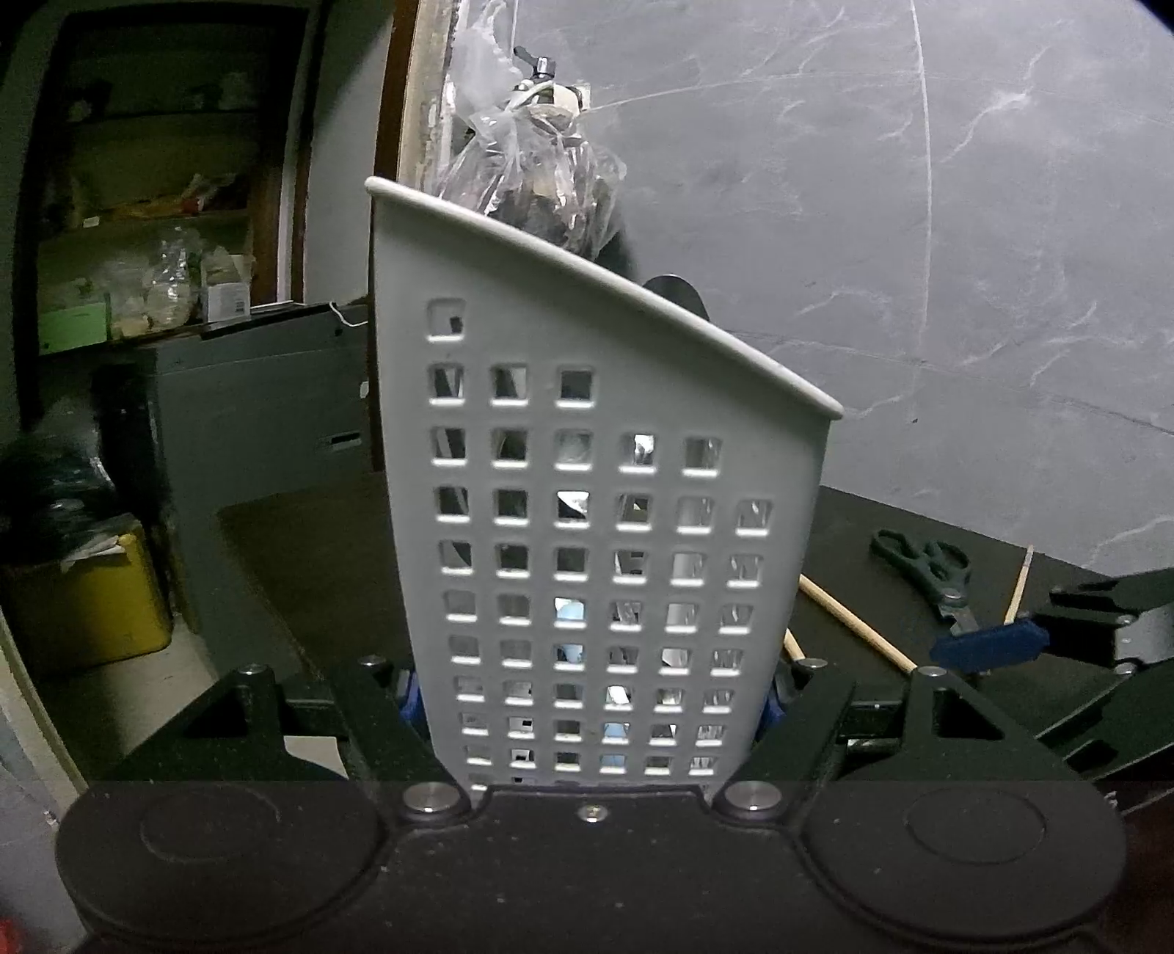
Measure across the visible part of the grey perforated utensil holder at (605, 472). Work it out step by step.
True size ≈ 7.2 cm
Edge pixels: (388, 485), (817, 483)
Size in pixels = √((817 − 388)² + (485 − 483)²) = 429 px
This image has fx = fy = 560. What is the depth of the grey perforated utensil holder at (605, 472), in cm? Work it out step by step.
Distance from the camera = focal length × true size ÷ size in pixels = 560 × 7.2 ÷ 429 = 9.4 cm
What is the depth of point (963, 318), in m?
0.39
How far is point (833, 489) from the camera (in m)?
0.52
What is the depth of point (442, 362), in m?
0.08
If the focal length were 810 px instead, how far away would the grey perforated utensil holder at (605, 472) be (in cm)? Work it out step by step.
Distance from the camera = focal length × true size ÷ size in pixels = 810 × 7.2 ÷ 429 = 13.6 cm
